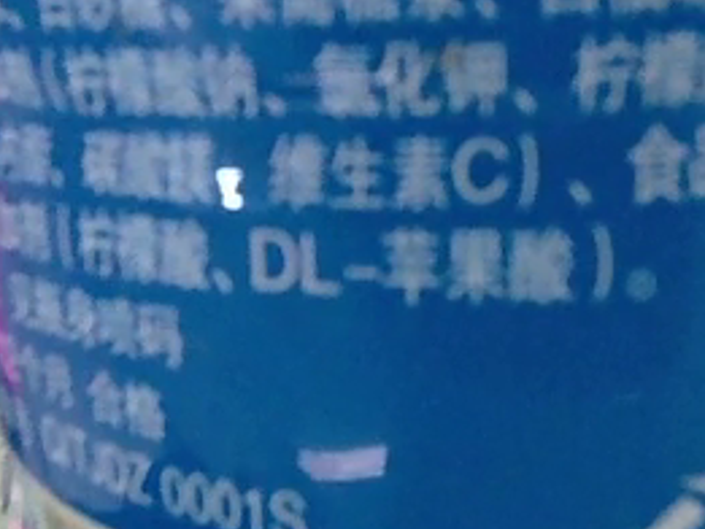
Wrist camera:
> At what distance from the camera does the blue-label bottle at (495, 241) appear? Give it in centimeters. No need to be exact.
The camera is 5cm from the blue-label bottle at (495, 241).
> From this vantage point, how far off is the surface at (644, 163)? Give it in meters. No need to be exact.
Looks like 0.05m.
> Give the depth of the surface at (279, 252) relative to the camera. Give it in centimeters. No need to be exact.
About 5cm.
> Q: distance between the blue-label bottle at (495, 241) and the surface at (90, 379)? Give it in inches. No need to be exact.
Looks like 1in.
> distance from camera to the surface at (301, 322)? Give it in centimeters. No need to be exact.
The camera is 5cm from the surface at (301, 322).
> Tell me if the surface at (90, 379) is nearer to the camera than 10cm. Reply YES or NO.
YES.
